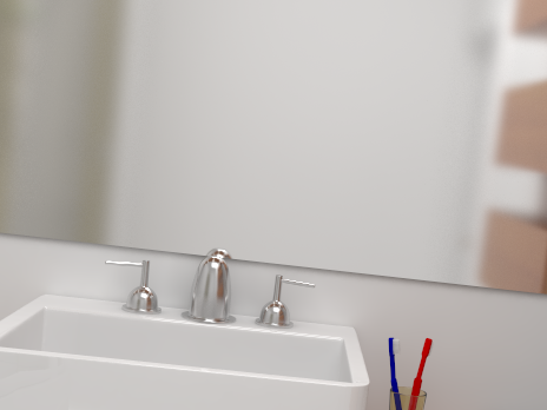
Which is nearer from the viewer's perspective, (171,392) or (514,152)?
(171,392)

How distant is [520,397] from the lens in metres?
2.23

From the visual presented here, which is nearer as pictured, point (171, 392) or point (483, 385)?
point (171, 392)

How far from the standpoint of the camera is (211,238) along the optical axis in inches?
87.3

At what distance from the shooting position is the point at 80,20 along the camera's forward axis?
2.19 meters

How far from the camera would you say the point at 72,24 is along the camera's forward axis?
2.19 m

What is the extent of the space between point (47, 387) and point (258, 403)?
0.34m

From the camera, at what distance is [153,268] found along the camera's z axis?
7.32ft

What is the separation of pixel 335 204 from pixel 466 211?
0.28 metres

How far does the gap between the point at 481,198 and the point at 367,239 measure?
0.85 feet

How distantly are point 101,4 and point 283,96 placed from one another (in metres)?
0.40

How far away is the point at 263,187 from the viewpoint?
7.23 ft

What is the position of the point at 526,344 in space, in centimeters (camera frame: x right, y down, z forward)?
(55, 30, 222)

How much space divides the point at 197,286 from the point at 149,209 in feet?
0.68

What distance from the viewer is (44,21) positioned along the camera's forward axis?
219 cm

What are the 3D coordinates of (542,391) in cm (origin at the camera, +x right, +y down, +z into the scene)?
(59, 41, 223)

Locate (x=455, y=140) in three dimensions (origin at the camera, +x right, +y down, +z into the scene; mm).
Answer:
(382, -135, 2188)

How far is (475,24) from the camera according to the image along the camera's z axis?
2171mm

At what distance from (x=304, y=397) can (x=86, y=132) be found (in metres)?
0.81

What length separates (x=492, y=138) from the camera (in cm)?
218

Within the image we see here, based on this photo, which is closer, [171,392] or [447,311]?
[171,392]
